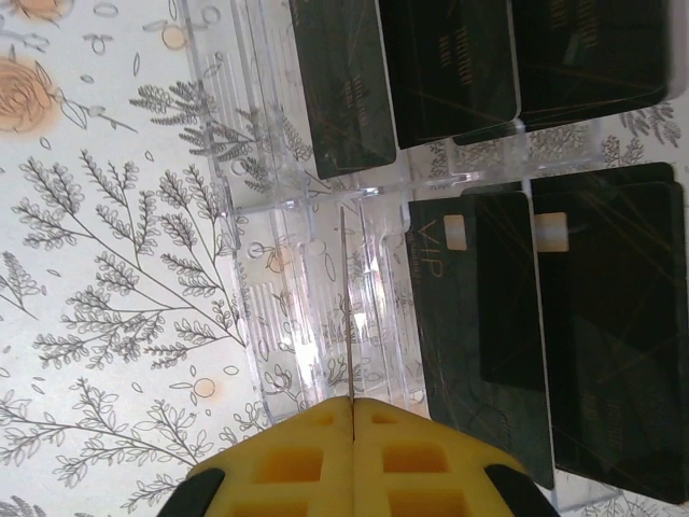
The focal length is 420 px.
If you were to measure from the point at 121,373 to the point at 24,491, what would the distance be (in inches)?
2.43

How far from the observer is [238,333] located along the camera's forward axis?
18.8cm

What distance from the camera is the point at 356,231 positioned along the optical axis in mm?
195

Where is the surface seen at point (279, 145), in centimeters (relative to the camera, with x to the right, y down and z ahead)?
(-3.0, -4.9, 18.3)

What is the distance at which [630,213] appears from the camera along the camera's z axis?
101 mm

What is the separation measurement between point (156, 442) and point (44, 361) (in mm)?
57

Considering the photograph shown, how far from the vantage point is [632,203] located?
10.1cm

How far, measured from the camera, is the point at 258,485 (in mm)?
60

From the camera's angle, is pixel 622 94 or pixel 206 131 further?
pixel 206 131

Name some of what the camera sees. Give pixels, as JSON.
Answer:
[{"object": "clear tray", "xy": [283, 323]}]

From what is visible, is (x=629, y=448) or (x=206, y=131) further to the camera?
(x=206, y=131)

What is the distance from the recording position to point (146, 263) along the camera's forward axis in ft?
0.576

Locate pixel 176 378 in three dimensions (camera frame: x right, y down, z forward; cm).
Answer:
(-7.5, 5.3, 18.3)

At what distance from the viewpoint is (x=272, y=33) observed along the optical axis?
0.582ft

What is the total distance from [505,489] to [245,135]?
0.162 meters

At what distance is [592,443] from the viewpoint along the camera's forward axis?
0.388 ft

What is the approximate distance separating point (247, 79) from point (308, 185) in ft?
0.168

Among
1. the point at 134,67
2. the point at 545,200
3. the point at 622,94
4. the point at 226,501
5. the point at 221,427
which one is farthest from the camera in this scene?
the point at 221,427
